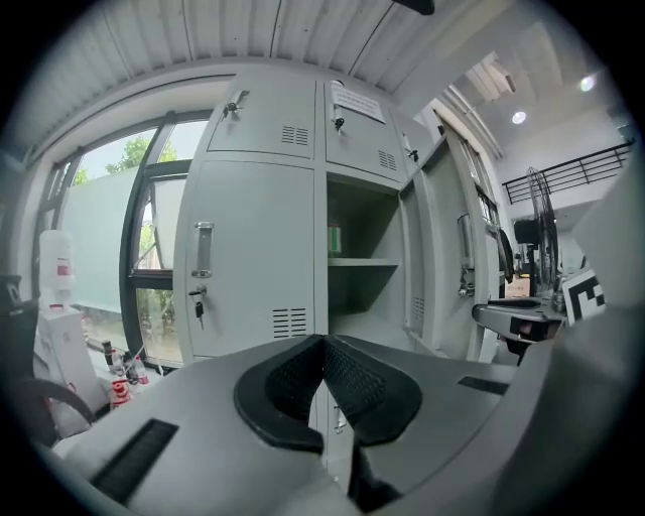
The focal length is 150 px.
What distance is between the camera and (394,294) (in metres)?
0.476

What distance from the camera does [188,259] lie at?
0.244 m

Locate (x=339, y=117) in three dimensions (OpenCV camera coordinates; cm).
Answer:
(5.3, -43.8, 36.9)

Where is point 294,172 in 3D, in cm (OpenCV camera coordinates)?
(-6.2, -19.9, 32.2)

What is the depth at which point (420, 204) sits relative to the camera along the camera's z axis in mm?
384

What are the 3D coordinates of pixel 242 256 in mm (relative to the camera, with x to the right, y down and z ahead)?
(-155, -4, 278)

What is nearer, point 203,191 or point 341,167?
point 203,191

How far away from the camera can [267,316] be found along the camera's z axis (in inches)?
11.21

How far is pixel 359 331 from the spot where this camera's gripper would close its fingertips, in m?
0.364

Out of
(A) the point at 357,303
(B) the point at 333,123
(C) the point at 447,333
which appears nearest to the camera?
(C) the point at 447,333

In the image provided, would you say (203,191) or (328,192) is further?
(328,192)

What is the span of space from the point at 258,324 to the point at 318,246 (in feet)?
0.669

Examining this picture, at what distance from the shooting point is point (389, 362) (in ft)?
0.214

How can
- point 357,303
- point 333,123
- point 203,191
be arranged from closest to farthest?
point 203,191, point 333,123, point 357,303

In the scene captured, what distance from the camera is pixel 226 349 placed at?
0.253m

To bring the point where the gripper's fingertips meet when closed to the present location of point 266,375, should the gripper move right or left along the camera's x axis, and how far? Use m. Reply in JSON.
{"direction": "left", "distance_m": 0.033}

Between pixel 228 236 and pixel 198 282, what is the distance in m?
0.110

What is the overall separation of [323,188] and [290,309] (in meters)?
0.280

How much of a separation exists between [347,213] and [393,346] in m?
0.538

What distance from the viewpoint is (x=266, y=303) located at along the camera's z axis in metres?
0.286

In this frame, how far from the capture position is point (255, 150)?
0.297 metres

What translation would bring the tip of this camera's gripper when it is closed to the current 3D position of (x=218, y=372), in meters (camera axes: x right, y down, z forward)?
(-0.057, 0.001, -0.056)

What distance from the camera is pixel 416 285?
1.302 ft

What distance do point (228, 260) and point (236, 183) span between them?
6.45 inches

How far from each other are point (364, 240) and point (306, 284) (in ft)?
1.403

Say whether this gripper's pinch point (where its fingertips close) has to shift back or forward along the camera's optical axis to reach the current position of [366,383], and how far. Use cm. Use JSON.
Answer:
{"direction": "back", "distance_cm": 4.8}

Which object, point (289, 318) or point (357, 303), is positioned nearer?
point (289, 318)
